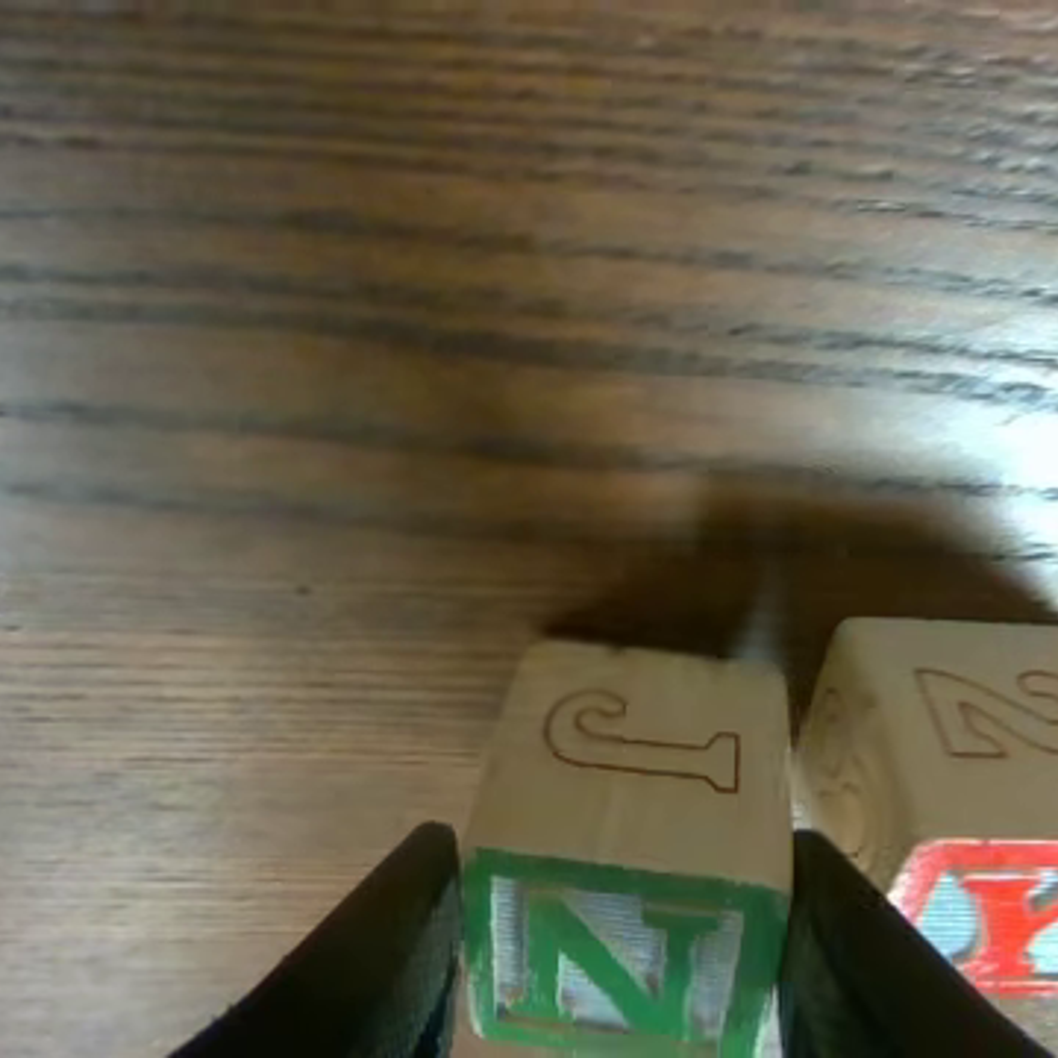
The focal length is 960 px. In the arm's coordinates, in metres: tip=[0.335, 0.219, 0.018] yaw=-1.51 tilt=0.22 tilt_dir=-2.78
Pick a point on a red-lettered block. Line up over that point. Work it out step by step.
Red-lettered block: at (985, 789)
Spot straight below the gripper: (612, 876)
Error right in the image ~ 0.036 m
Error up in the image ~ 0.009 m
Image right, in the arm's axes = (cos(yaw), sin(yaw)) = (cos(-1.51), sin(-1.51)) = (0.061, -0.998)
Image up, in the arm's axes = (-sin(yaw), cos(yaw)) = (0.998, 0.061)
Move = error right * image right + error up * image up = 0.036 * (0.061, -0.998) + 0.009 * (0.998, 0.061) = (0.011, -0.035) m
Goal = tip + move = (0.335, 0.219) + (0.011, -0.035) = (0.346, 0.184) m
Distance to move = sqrt(0.011**2 + (-0.035)**2) = 0.037 m
Already lined up (within 0.02 m)? 0.037 >= 0.02, so no
